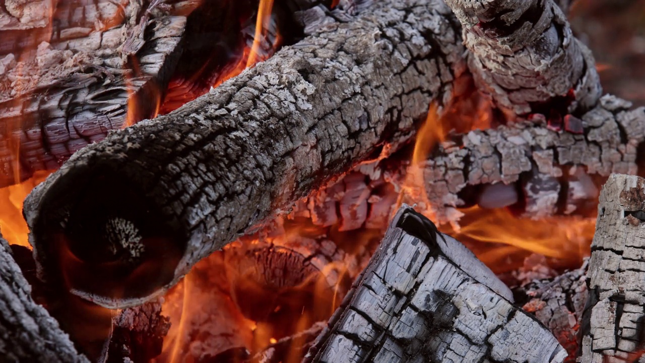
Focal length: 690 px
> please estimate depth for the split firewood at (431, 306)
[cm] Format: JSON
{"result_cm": 36.9}
